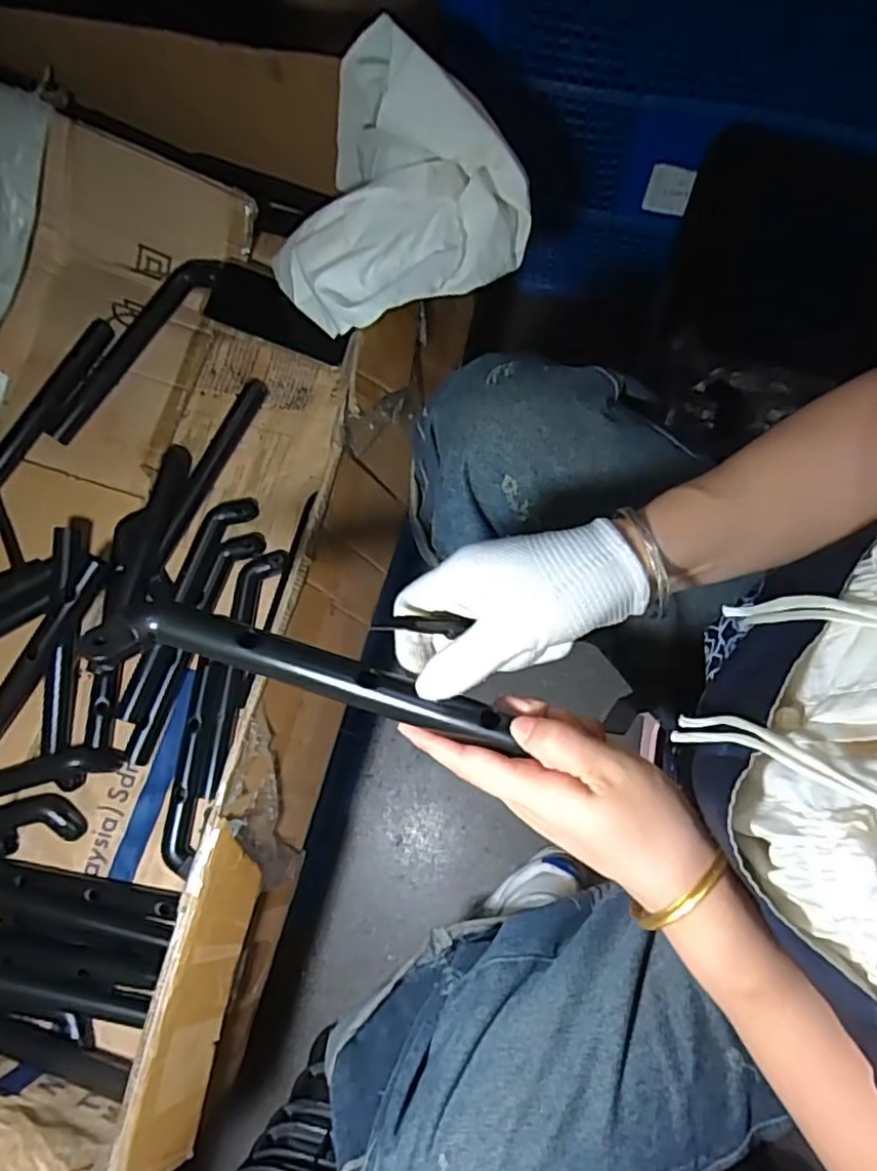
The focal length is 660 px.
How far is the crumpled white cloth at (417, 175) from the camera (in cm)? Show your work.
Edge pixels: (380, 15), (380, 317)
Real size ≈ 27.0 cm
Size in pixels = 317 − 15 = 302 px
Depth = focal length × real size / size in pixels = 660 × 27.0 / 302 = 59.0 cm
